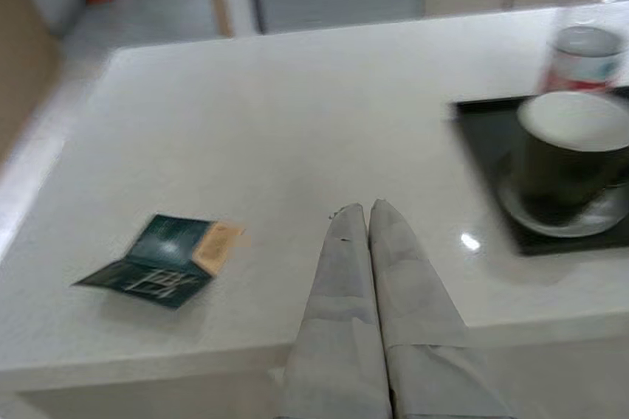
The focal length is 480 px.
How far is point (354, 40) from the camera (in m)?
0.762
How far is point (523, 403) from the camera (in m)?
1.178
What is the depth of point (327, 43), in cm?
76.1
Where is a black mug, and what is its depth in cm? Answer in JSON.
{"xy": [579, 155], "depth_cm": 37.0}
